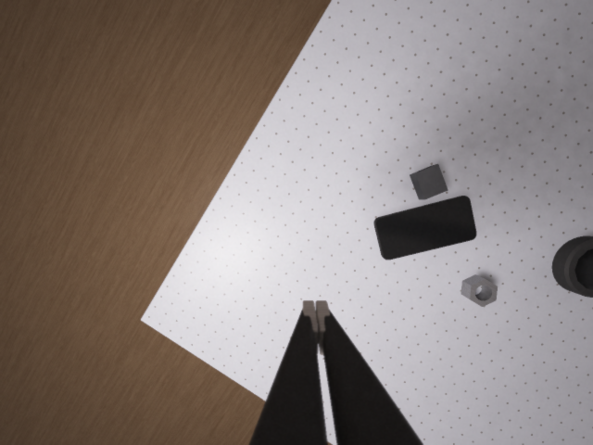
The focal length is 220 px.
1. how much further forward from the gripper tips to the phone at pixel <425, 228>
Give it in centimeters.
20.7 cm.
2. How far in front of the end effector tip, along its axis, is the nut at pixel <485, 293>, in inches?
7.9 in.
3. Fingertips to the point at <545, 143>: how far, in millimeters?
437 mm.
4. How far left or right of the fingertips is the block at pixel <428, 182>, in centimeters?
17.9 cm right.
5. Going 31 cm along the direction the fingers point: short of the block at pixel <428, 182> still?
No.
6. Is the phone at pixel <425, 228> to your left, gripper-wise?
No.
